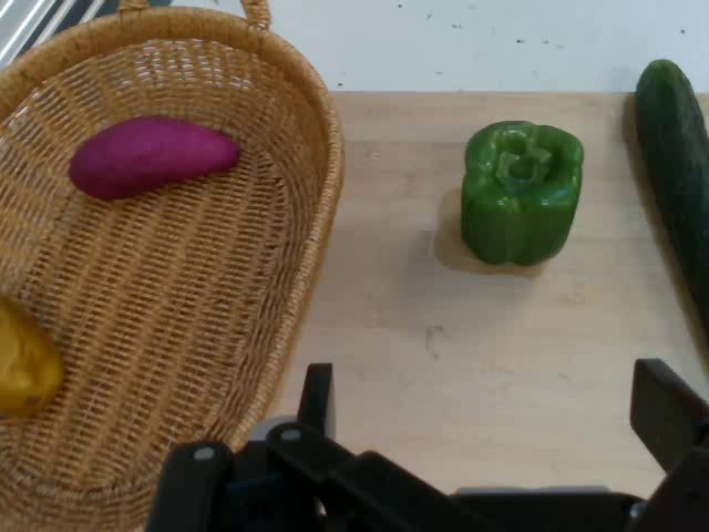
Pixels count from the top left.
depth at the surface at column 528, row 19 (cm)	51.8
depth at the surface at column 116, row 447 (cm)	39.7
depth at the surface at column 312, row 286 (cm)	43.7
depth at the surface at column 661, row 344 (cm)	38.7
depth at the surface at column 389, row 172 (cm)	46.4
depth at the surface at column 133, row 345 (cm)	42.6
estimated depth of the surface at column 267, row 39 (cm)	43.8
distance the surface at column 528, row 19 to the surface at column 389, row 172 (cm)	17.4
